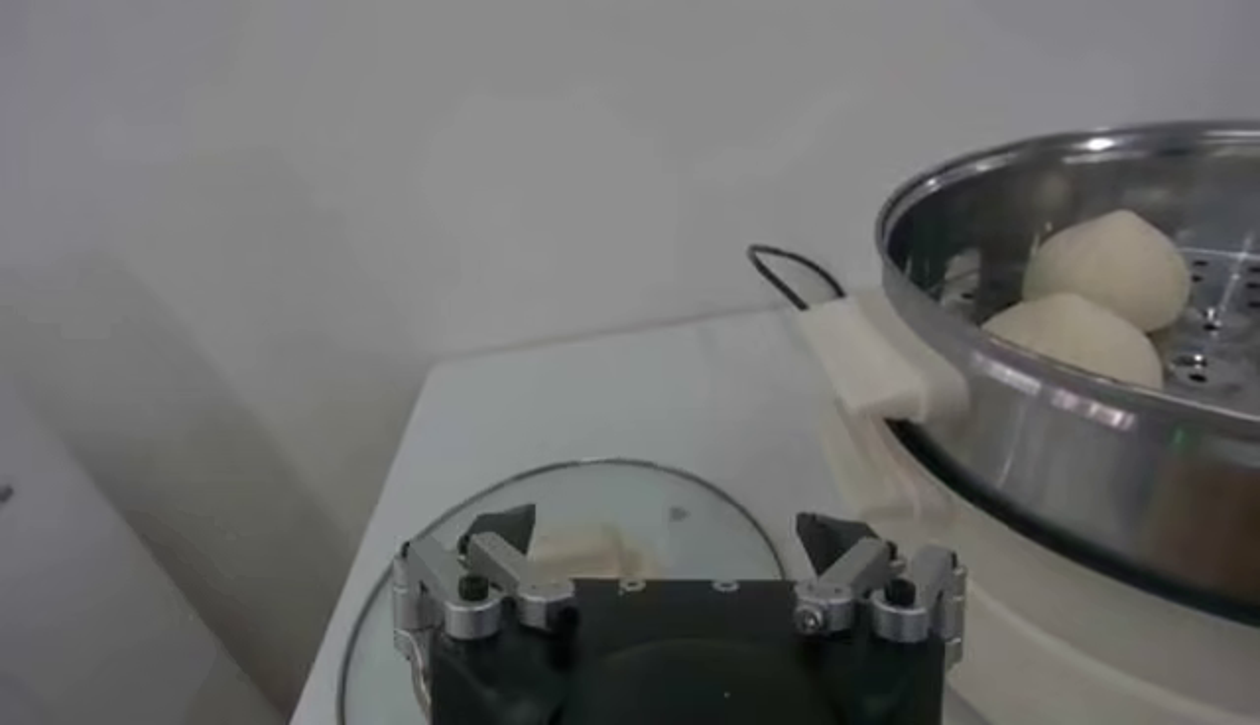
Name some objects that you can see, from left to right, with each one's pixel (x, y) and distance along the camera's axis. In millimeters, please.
- glass lid: [607, 517], 464 mm
- white electric cooker: [703, 442], 522 mm
- white steamed bun: [1071, 329], 268 mm
- white steamed bun: [1117, 261], 317 mm
- metal steamer pot: [1158, 491], 194 mm

